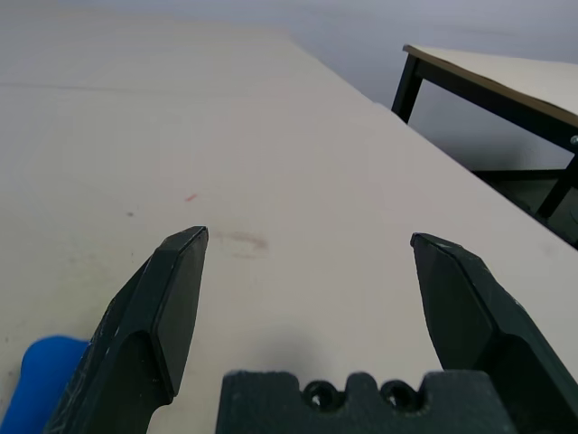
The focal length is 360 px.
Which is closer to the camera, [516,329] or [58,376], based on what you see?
[516,329]

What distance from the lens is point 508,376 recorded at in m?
0.077

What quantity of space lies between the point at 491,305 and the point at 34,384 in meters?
0.133

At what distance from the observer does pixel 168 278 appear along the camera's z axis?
86 millimetres

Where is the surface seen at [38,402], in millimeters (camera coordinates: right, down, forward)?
(-74, 56, 106)

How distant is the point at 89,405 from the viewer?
0.195ft

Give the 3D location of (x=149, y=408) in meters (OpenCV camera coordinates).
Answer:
(-0.031, 0.043, 0.080)

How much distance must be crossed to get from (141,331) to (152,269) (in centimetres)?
1.9

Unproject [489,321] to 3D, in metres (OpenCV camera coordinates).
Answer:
(0.046, 0.023, 0.078)

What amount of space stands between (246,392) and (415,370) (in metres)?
0.107

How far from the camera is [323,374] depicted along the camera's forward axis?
136 mm

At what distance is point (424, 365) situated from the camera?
0.477 ft

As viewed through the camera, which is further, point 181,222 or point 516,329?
point 181,222

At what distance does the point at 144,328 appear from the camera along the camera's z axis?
73mm

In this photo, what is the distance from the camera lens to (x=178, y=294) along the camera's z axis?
3.50 inches

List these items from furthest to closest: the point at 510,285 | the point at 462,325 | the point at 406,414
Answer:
the point at 510,285, the point at 462,325, the point at 406,414

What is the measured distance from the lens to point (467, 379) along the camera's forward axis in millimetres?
63

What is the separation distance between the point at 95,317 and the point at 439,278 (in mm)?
132

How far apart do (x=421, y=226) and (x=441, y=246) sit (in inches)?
5.15

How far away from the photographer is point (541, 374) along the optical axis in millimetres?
69

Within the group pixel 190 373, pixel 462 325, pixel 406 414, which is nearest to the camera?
pixel 406 414

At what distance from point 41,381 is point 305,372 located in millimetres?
89

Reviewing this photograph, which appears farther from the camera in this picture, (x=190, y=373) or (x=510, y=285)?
(x=510, y=285)
